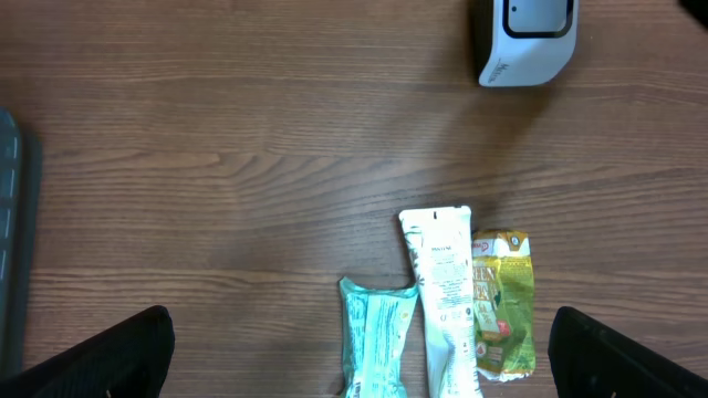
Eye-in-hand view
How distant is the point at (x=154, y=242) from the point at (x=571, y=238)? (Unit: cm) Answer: 44.8 cm
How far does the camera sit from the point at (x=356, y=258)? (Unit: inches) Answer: 14.9 in
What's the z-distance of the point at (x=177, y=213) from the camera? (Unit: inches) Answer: 14.7 in
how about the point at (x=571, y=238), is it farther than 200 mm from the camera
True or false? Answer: true
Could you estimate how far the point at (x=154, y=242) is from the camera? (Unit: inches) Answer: 14.5 in
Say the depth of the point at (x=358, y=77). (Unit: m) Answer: 0.410 m
